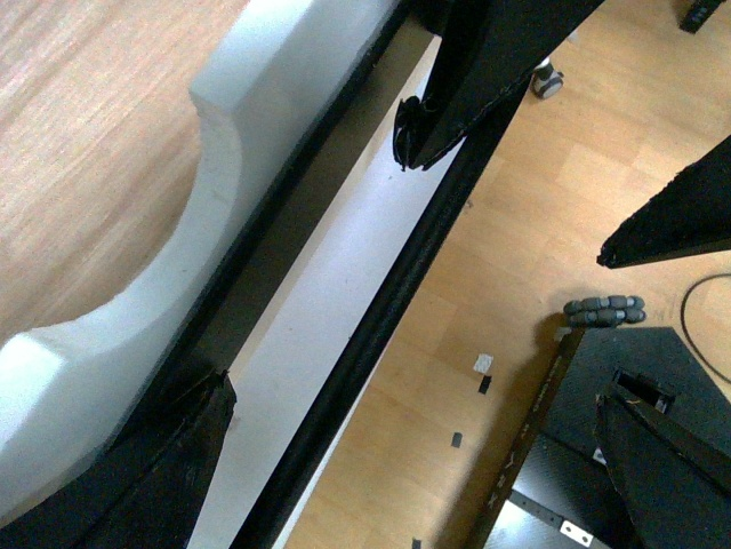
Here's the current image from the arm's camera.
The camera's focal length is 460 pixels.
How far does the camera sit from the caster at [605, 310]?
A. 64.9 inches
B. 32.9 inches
B.
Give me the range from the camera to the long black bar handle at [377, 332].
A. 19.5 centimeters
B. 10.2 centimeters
B.
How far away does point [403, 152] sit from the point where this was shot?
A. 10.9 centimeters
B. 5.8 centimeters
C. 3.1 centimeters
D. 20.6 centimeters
A.
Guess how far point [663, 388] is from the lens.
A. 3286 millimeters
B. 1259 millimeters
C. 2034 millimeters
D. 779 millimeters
D.
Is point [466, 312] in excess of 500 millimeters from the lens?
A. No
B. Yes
B.
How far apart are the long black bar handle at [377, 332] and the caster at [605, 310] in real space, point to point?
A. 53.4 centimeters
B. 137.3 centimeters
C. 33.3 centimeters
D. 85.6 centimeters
D.
